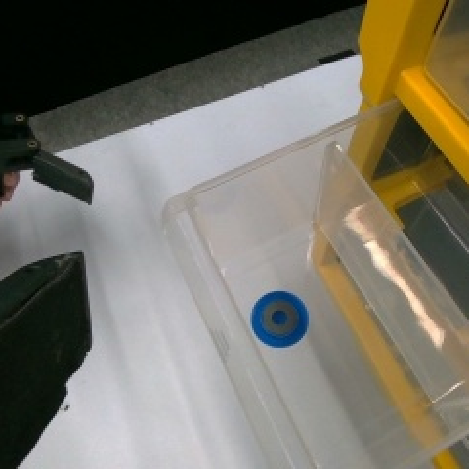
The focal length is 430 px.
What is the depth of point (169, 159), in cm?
41.7
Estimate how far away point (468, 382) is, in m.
0.15
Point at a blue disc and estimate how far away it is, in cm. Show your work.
Pixel: (278, 313)
Endpoints: (280, 292), (280, 346)
Span in the image = 346 - 292 = 54 px
Real span ≈ 2.7 cm
Distance = focal length · real span / span in the image = 430 · 2.7 / 54 = 21.5 cm
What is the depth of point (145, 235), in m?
0.38
